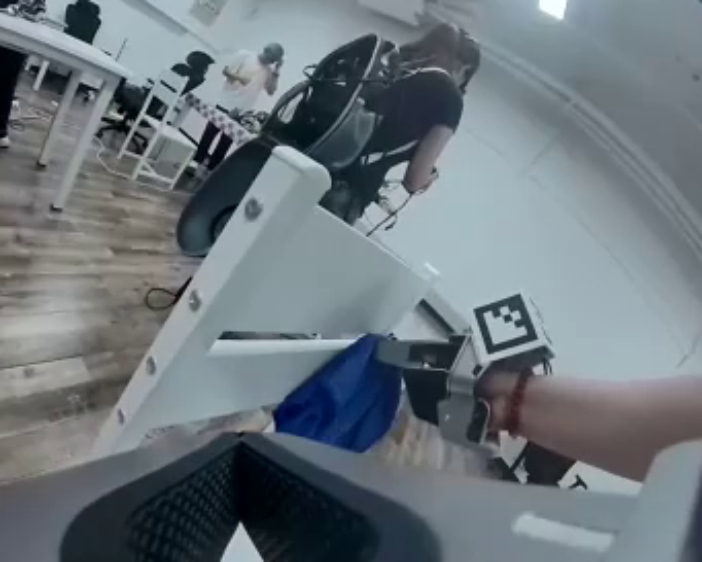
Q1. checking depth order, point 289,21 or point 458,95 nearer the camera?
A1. Point 458,95.

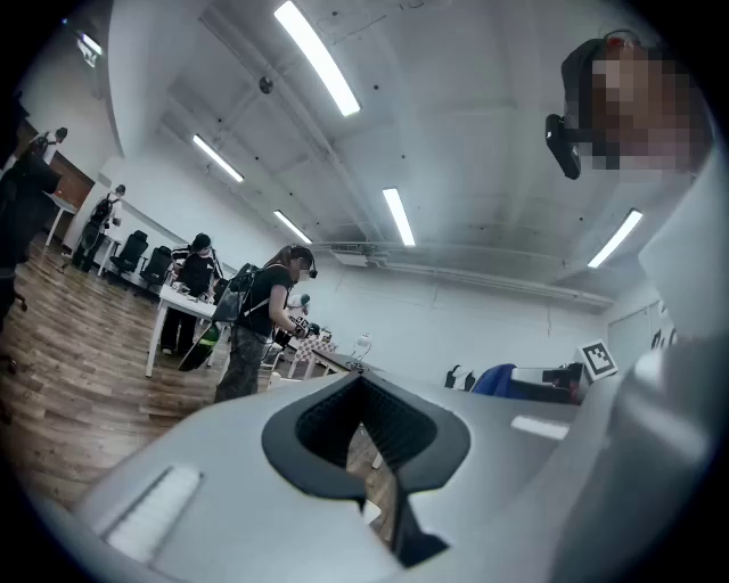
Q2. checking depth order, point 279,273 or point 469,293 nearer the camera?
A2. Point 279,273.

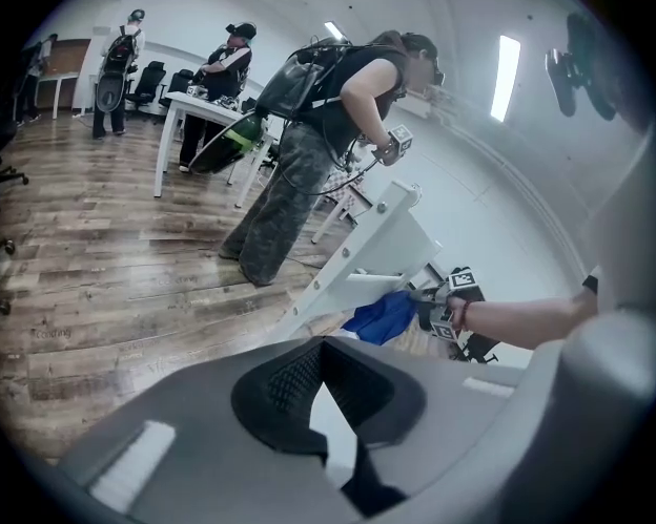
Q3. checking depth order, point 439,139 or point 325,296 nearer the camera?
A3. Point 325,296.

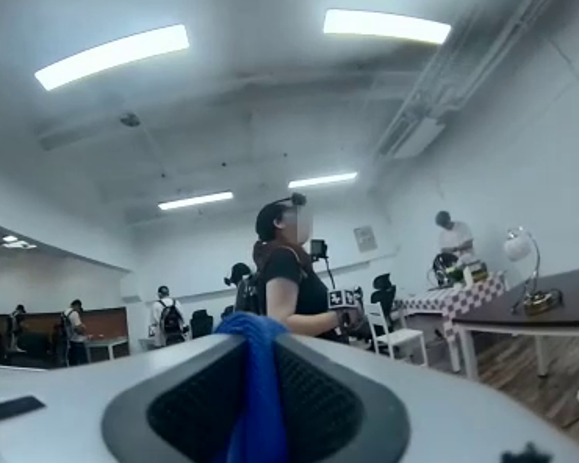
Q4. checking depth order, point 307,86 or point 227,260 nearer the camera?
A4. Point 307,86.

